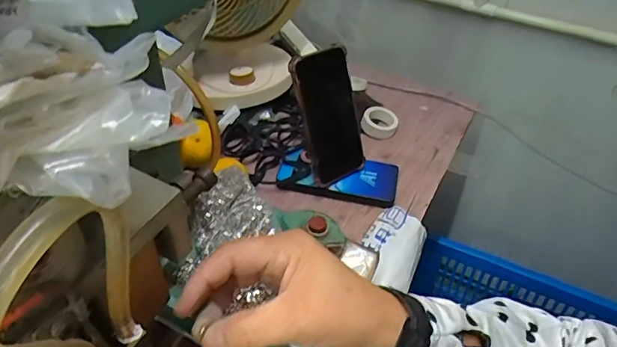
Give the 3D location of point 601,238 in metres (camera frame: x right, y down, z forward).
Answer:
(0.747, 0.165, 1.162)

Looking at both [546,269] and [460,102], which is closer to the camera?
[460,102]

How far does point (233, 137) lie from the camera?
0.691m

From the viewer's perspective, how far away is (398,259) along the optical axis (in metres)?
0.549

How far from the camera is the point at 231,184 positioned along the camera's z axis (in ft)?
1.580

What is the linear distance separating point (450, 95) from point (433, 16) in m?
0.222

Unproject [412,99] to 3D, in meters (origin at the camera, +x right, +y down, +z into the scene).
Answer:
(0.178, -0.125, 0.776)

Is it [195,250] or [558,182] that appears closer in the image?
[195,250]

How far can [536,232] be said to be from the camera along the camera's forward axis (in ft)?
3.873

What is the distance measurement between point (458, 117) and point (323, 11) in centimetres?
42.4

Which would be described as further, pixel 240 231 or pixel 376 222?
pixel 376 222

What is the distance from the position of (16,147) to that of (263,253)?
157mm

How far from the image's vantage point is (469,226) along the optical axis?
3.979 ft

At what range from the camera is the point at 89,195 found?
120mm

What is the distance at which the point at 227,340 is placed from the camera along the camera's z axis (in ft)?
0.787

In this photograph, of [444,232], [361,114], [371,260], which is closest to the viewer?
[371,260]

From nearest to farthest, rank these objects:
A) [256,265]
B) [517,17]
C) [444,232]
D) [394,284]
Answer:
[256,265] → [394,284] → [517,17] → [444,232]

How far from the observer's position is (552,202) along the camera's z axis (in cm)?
105.9

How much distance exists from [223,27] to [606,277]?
1.258 metres

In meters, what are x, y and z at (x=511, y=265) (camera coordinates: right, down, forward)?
(0.420, 0.192, 0.946)

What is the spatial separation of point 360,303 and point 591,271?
130.3 cm

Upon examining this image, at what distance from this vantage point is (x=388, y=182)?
2.026 ft
